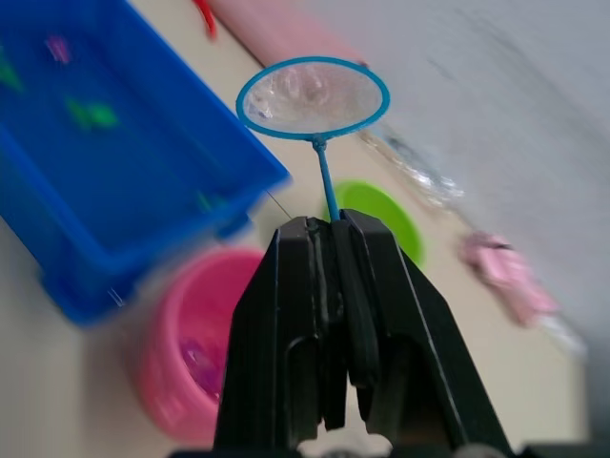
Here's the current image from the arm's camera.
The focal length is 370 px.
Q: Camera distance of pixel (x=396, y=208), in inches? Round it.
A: 20in
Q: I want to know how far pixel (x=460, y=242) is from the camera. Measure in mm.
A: 670mm
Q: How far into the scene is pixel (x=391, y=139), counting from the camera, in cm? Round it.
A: 75cm
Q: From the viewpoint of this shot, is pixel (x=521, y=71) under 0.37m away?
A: No
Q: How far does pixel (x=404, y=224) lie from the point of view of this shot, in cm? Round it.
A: 50cm
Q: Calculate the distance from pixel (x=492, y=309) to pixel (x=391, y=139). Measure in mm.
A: 369mm
